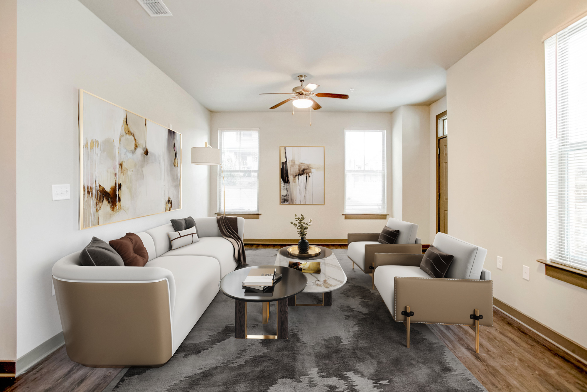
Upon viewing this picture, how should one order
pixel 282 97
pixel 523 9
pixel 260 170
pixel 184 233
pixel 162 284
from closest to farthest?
1. pixel 162 284
2. pixel 523 9
3. pixel 184 233
4. pixel 282 97
5. pixel 260 170

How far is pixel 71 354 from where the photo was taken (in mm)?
1723

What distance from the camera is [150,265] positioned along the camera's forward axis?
2572 mm

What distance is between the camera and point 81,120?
222 centimetres

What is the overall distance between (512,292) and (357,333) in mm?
1620

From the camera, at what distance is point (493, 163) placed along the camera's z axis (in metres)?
2.71

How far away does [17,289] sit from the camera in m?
1.72

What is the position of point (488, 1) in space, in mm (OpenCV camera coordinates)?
(1690, -1685, 2215)

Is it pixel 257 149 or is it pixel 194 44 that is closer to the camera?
pixel 194 44

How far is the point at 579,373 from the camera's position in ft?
5.56

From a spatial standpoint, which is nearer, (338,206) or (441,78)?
(441,78)

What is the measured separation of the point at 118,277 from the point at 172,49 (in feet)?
8.71

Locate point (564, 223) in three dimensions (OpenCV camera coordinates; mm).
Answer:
(2149, 218, 2025)

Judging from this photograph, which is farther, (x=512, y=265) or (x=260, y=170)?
(x=260, y=170)

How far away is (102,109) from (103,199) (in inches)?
34.3

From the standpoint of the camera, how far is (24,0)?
1766mm

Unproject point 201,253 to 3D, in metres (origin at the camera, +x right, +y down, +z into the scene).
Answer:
(-1.07, 0.67, 2.98)

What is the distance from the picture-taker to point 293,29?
261 cm

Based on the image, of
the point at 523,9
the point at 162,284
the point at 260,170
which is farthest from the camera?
the point at 260,170

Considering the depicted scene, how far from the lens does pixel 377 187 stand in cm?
563

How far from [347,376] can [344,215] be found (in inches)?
159

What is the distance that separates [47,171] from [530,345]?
3973 millimetres

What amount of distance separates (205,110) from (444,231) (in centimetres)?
526
